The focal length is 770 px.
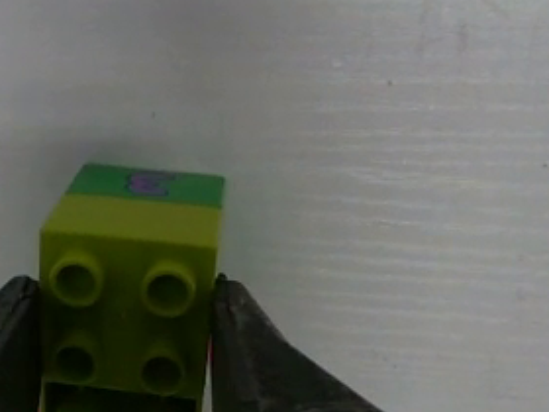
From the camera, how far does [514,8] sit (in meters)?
0.160

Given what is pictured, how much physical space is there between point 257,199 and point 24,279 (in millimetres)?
56

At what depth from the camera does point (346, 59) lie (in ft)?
0.529

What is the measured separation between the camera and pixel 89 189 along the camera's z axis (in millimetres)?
150

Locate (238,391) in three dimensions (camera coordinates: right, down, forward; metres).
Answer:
(-0.005, 0.023, 0.095)

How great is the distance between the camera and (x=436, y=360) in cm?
18.5

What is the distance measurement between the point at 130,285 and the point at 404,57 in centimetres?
7.3

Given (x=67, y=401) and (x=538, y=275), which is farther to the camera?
(x=538, y=275)

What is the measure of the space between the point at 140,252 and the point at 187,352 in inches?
0.83

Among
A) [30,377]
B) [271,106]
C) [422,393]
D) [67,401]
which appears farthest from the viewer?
[422,393]

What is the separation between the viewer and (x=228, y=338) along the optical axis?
112mm

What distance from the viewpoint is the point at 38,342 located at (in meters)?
0.131

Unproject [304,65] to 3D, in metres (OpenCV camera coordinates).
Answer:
(0.006, -0.029, 0.161)

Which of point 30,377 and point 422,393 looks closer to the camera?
point 30,377

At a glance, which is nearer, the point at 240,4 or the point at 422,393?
the point at 240,4

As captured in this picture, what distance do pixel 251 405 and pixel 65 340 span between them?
6.0 cm

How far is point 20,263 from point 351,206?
77mm

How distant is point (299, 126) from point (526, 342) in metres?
0.072

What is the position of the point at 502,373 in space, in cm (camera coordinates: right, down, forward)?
(5.2, 3.9, 18.7)

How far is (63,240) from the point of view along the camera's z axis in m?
0.131

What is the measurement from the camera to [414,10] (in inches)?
6.25

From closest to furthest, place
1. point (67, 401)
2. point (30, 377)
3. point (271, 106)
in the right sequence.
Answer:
point (30, 377) < point (67, 401) < point (271, 106)

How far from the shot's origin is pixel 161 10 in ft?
0.513
